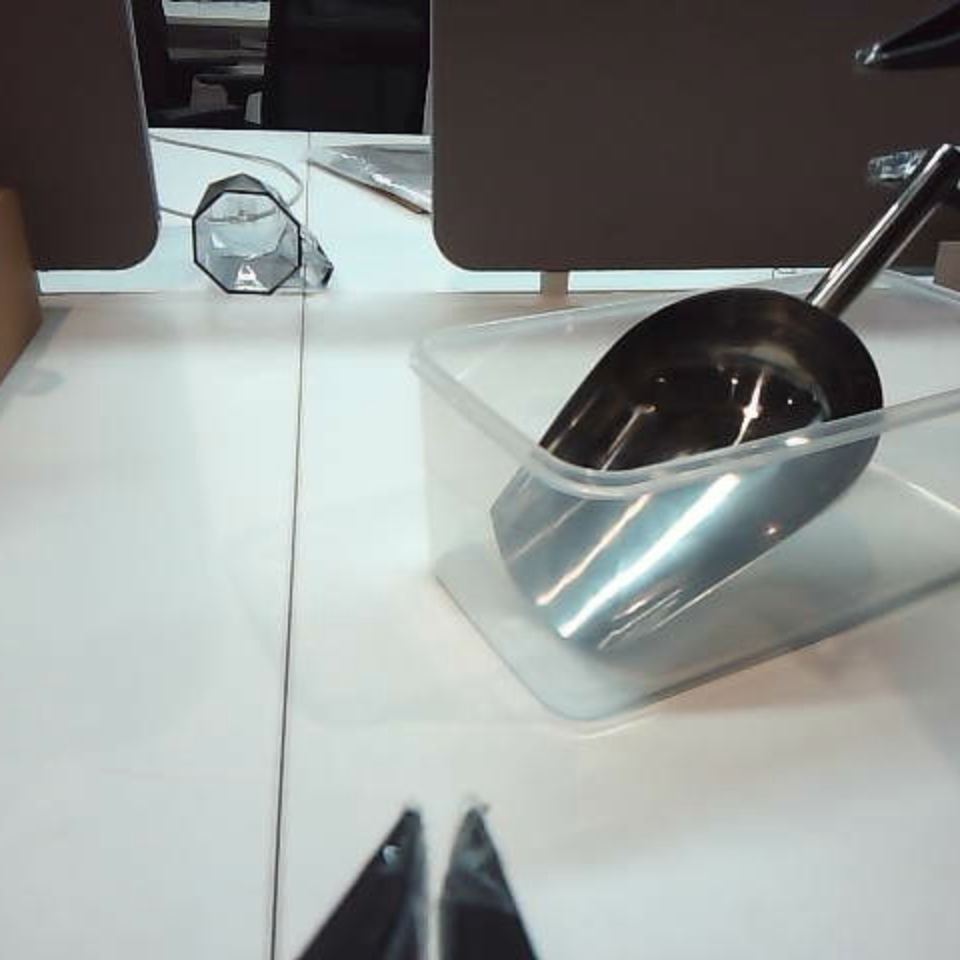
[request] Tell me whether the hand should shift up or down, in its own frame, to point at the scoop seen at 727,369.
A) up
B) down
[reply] B
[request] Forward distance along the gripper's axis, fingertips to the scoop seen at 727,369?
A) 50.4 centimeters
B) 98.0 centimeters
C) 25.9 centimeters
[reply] C
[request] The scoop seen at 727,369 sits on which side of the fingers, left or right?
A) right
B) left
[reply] A
